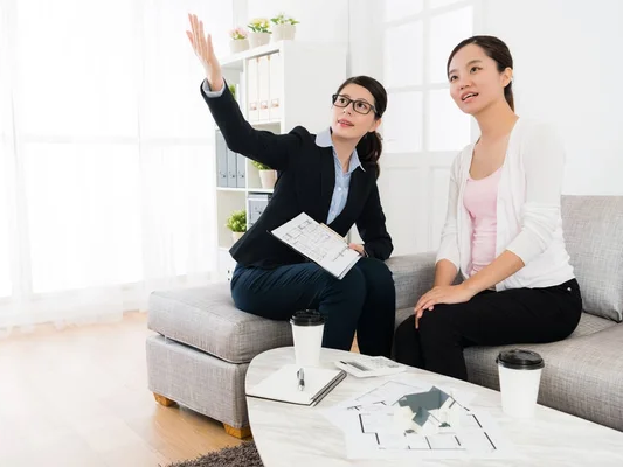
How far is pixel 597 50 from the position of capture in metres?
2.52

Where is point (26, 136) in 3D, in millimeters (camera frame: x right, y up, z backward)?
(-1489, 510, -3438)

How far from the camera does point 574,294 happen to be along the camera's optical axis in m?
1.85

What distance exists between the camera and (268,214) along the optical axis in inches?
83.1

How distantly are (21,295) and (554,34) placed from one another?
9.42 ft

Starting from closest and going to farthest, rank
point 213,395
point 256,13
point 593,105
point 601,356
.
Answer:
point 601,356, point 213,395, point 593,105, point 256,13

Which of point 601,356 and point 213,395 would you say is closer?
point 601,356

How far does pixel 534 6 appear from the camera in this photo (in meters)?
2.73

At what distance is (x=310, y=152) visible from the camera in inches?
83.1

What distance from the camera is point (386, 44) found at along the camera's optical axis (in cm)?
356

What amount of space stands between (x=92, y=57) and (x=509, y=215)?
2.62 m

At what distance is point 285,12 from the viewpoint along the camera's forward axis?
3.96 meters

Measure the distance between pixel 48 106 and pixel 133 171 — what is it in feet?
1.90

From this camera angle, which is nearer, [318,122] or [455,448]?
[455,448]

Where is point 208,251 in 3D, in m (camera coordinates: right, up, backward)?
(-0.64, -0.11, -4.11)

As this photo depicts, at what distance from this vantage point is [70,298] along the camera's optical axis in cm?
363

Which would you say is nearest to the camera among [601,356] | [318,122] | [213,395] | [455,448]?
[455,448]

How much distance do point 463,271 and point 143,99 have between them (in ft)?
7.98

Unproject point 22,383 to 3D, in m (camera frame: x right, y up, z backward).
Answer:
(-1.14, -0.59, -2.60)

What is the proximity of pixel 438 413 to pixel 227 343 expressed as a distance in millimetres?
919

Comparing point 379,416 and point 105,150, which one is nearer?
point 379,416

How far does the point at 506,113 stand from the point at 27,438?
175cm

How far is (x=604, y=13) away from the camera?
2489 mm
